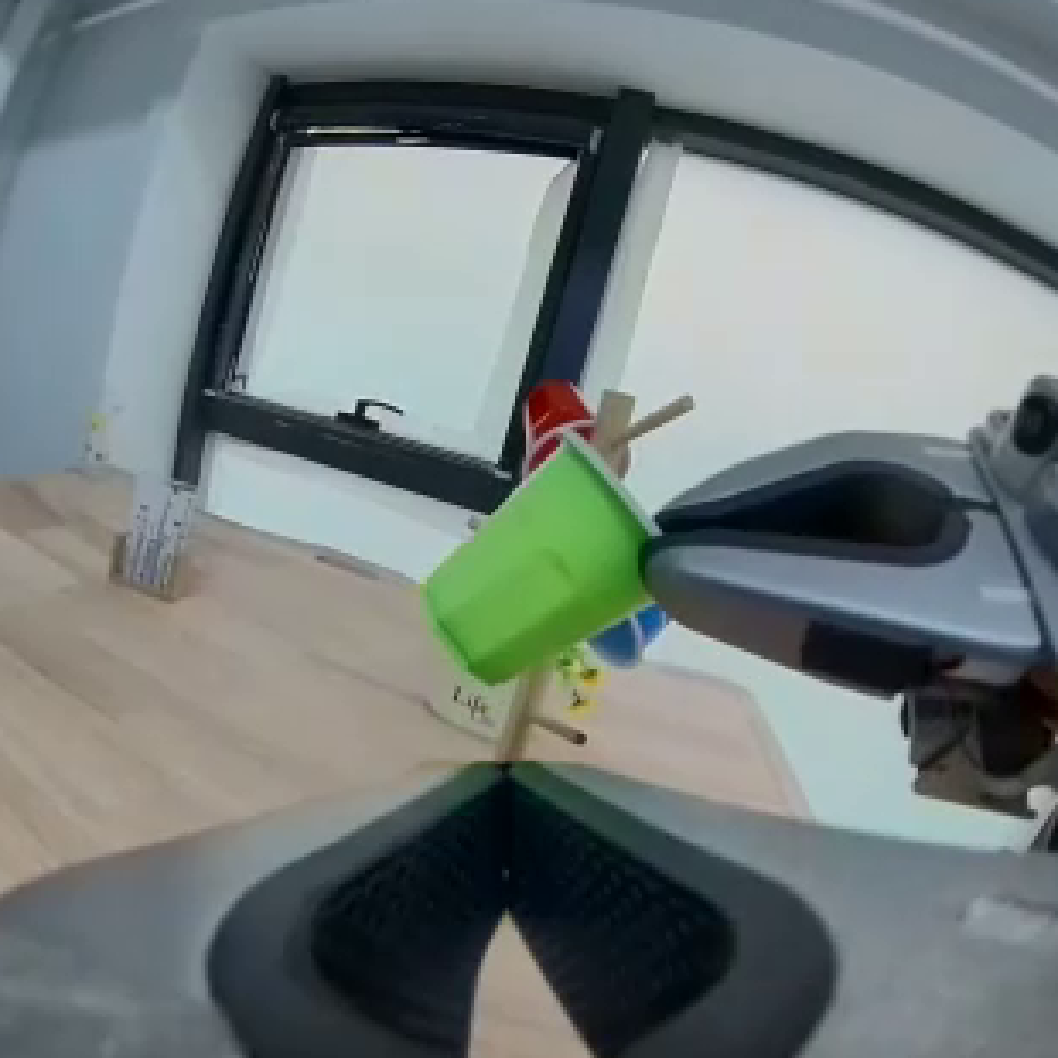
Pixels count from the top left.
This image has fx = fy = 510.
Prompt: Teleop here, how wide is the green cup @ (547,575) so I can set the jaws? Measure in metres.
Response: Maybe 0.050 m.

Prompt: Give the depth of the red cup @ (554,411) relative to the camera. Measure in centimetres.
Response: Somewhere near 35.7 cm.

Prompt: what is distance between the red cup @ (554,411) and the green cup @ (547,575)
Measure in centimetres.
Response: Close to 21.8 cm.

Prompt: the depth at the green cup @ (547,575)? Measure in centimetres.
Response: 15.8 cm, roughly.

